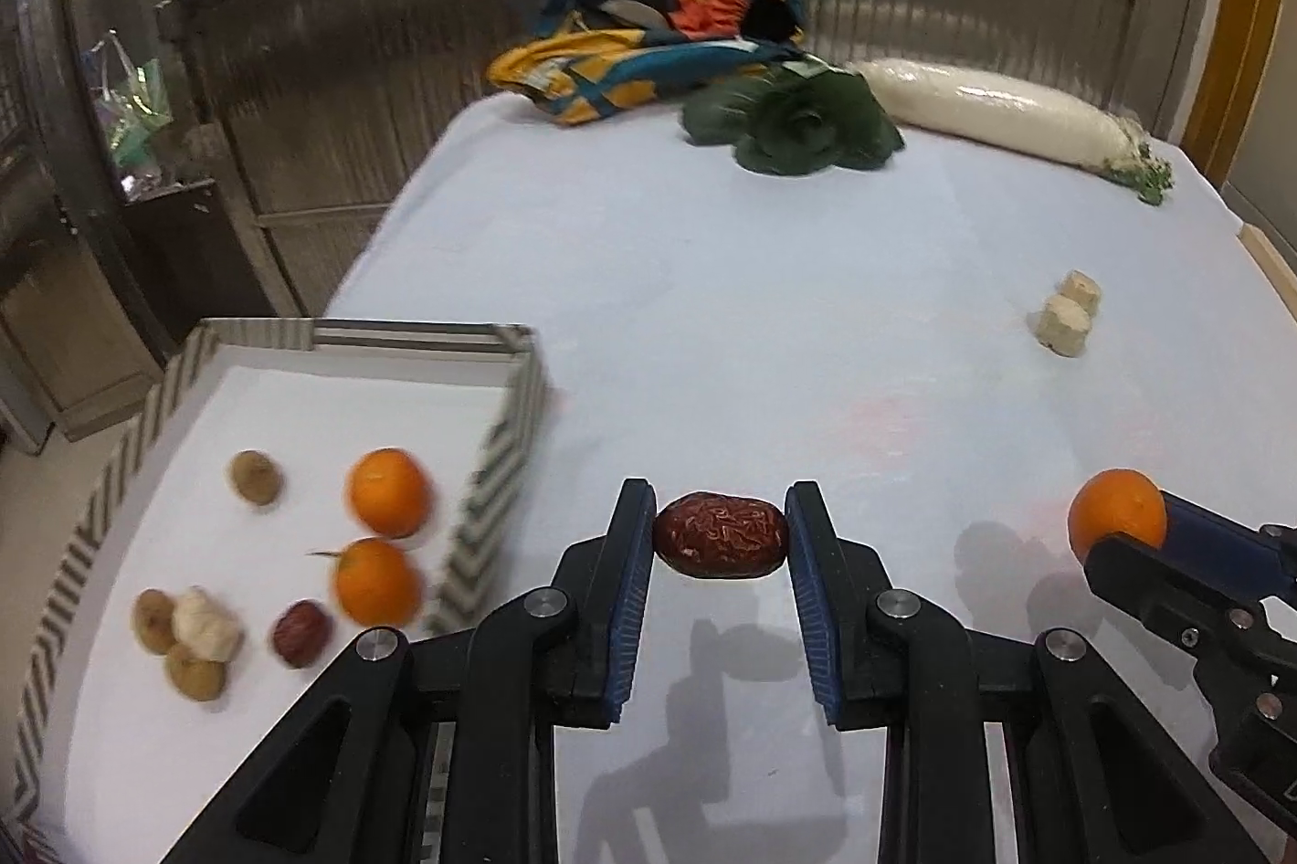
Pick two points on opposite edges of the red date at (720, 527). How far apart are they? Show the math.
Actual span ≈ 1.8 cm
Opposite edges: (720, 493), (720, 580)
Span in pixels = 580 - 493 = 87 px
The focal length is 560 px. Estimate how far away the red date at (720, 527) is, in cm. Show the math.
Distance from the camera = focal length · actual span / span in pixels = 560 · 1.8 / 87 = 11.6 cm
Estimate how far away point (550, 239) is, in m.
0.327
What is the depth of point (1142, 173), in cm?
40.8
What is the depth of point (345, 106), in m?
0.660
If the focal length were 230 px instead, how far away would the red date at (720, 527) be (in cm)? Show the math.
Distance from the camera = focal length · actual span / span in pixels = 230 · 1.8 / 87 = 4.8 cm
